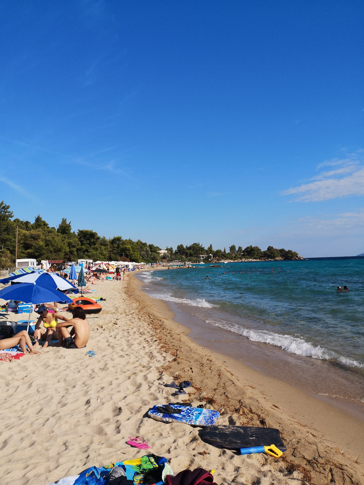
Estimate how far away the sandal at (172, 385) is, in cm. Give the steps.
Edge pixels: (163, 383), (179, 387)
True size ≈ 22.1 cm
Size in pixels = √((179 - 163)² + (387 - 383)²) = 16 px
Focal length ≈ 380 px
Distance = focal length × true size / size in pixels = 380 × 22.1 / 16 = 524.9 cm
